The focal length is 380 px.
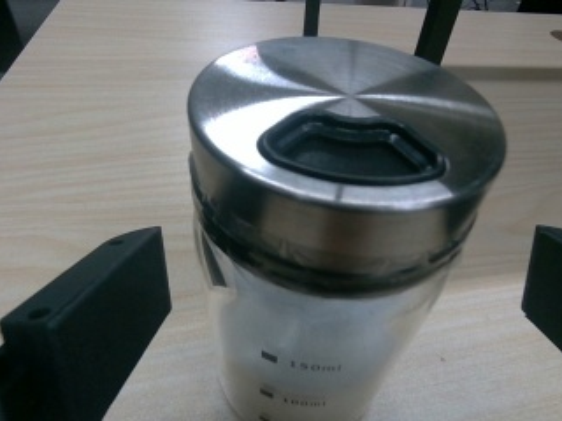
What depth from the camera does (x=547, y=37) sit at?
39.3 cm

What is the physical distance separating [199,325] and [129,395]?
0.098 feet

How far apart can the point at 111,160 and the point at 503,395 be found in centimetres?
19.9

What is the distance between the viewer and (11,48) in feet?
3.57

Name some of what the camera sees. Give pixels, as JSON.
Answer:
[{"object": "jar", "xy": [341, 176]}]

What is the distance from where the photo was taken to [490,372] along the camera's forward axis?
130 mm

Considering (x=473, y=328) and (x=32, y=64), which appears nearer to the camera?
(x=473, y=328)

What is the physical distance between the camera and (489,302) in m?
0.15

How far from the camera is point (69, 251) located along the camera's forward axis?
6.28 inches

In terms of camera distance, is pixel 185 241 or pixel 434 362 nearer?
pixel 434 362

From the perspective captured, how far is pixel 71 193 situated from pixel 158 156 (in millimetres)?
44

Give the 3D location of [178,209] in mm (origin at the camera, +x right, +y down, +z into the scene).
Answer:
(-46, 0, 178)

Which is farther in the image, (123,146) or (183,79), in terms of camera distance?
(183,79)

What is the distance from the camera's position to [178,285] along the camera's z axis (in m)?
0.15

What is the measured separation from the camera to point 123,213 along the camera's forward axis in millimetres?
175

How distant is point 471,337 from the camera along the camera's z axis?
138mm

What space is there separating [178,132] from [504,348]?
0.19 metres

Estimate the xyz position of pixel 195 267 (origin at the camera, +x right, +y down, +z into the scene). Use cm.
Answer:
(-3.4, 2.3, 15.6)
